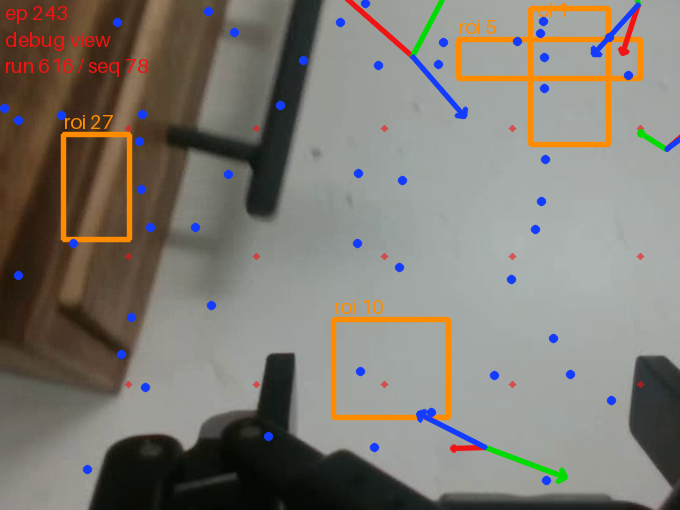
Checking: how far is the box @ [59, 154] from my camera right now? It's roughly 26.5 cm from the lens.
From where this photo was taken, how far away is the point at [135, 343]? Estimated at 37.3 cm.
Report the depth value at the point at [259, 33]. Roughly 44.2 cm.
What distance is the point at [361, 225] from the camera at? It's roughly 40.8 cm from the lens.
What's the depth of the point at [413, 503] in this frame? 10.3 cm, roughly.
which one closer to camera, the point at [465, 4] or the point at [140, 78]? That's the point at [140, 78].
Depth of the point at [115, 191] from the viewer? Approximately 27.8 cm.
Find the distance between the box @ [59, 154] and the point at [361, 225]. About 18.1 cm.
